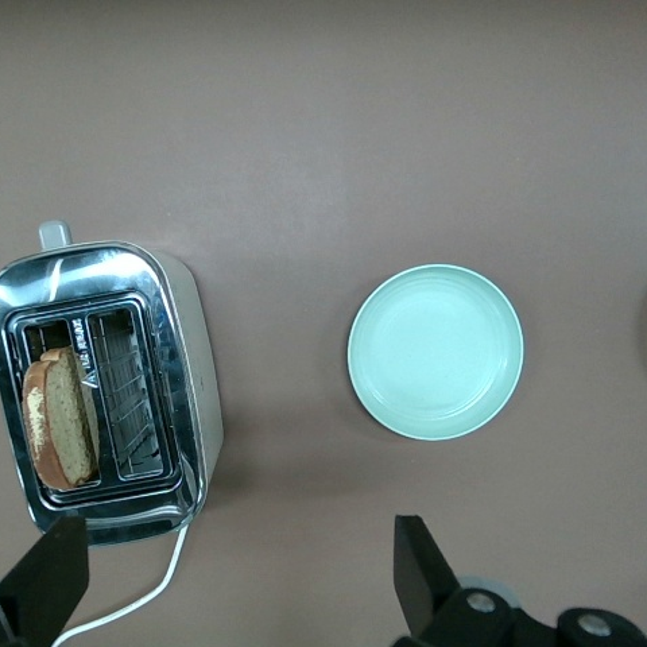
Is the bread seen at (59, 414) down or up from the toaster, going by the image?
down

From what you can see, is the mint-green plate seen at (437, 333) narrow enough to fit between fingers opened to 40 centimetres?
Yes.

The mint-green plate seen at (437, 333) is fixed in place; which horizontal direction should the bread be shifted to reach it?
right

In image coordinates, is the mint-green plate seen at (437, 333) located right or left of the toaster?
right

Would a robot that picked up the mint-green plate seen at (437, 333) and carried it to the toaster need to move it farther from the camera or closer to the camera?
closer

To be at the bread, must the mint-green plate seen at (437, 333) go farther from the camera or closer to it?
closer

